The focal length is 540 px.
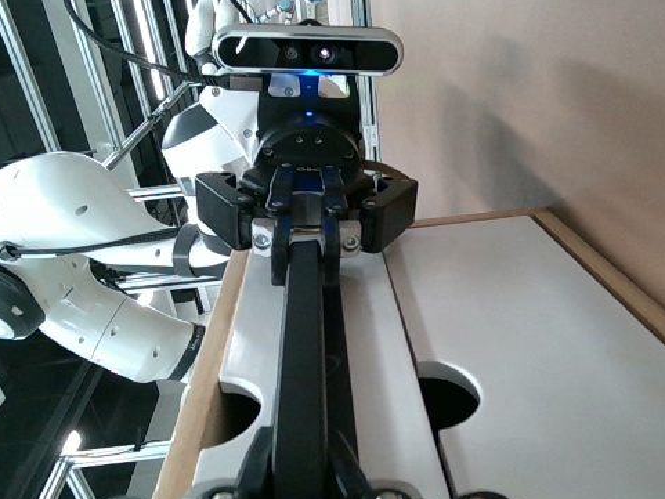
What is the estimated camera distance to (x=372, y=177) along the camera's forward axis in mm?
318

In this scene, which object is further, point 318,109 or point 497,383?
point 318,109

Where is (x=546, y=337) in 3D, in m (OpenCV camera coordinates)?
(0.089, 0.037, 0.219)

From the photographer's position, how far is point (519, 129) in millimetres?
388

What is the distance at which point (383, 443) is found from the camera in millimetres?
172

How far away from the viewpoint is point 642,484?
150mm

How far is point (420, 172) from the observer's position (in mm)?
792

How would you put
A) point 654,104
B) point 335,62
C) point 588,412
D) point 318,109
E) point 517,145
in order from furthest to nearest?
1. point 517,145
2. point 318,109
3. point 335,62
4. point 654,104
5. point 588,412

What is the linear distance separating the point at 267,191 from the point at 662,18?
0.197 meters

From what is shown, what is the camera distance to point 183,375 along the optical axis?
776 millimetres

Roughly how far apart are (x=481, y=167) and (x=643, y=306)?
0.284 m

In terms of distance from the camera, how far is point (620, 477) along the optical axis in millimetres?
154

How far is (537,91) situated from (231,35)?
0.647ft

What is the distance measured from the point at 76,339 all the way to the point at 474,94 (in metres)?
0.544

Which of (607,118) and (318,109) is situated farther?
(318,109)

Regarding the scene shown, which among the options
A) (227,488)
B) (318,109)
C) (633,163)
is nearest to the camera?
(227,488)

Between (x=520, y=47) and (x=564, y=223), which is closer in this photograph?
(x=564, y=223)

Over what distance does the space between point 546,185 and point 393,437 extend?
0.237 meters

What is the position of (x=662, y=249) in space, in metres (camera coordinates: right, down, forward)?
(0.145, 0.000, 0.230)

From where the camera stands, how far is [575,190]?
307mm

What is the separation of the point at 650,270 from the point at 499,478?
0.458 ft

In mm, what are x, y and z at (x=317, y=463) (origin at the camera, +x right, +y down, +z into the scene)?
(-4, 53, 130)

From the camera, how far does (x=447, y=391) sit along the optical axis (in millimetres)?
216
